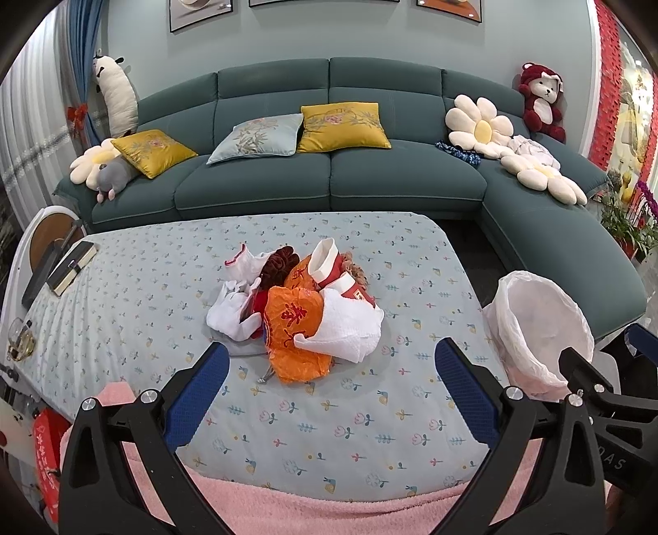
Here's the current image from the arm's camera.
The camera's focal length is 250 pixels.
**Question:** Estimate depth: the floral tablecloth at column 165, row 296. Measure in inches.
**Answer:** Approximately 16.7 inches.

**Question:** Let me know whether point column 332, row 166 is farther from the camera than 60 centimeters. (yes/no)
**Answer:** Yes.

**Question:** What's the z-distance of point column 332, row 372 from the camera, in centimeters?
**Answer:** Approximately 32.6 centimeters.

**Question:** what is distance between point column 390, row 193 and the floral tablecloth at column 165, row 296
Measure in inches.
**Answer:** Approximately 33.3 inches.

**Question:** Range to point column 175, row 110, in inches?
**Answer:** Approximately 48.1 inches.

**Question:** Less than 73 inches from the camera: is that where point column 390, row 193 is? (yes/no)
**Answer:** Yes.

